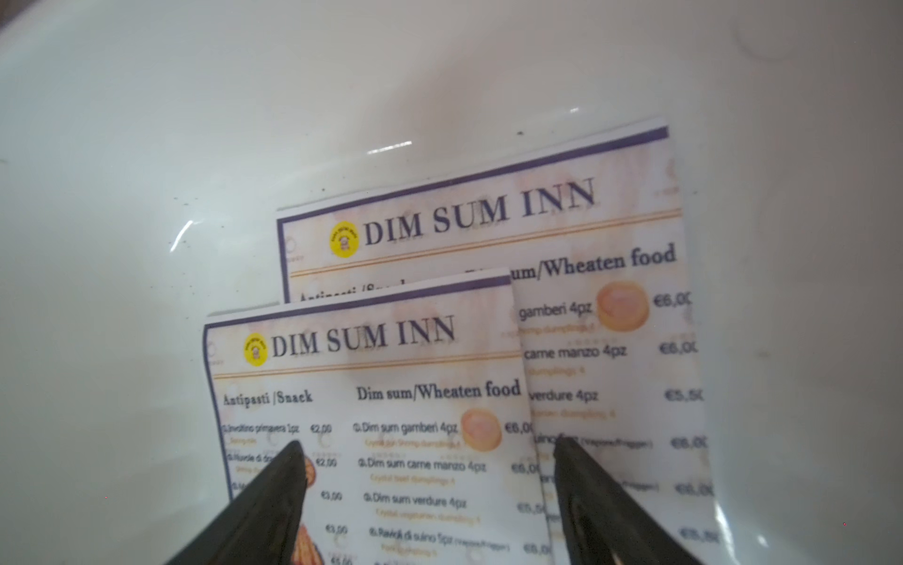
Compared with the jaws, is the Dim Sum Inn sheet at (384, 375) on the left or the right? Left.
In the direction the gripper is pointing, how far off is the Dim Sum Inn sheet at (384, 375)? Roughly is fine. 3 cm.
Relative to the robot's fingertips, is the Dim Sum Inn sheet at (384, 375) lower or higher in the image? Higher.
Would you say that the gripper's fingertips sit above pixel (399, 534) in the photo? Yes.
